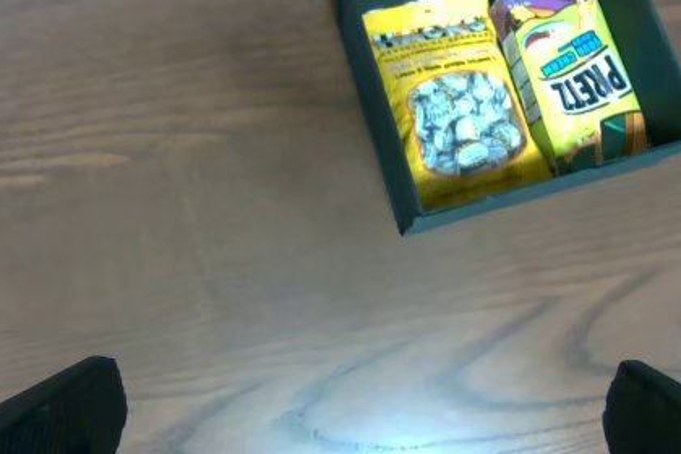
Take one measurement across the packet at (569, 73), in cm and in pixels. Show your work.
Real span: about 7.9 cm
Endpoints: (520, 91), (620, 56)
Span in the image = sqrt((620 - 520)^2 + (91 - 56)^2) = 106 px
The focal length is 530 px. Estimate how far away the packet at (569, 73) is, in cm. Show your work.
Distance = focal length * real span / span in the image = 530 * 7.9 / 106 = 39.5 cm
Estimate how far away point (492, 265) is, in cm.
39.1
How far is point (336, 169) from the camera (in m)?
0.40
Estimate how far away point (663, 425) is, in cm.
7.8
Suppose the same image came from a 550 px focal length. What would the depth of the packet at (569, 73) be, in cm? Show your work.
Distance = focal length * real span / span in the image = 550 * 7.9 / 106 = 41.0 cm
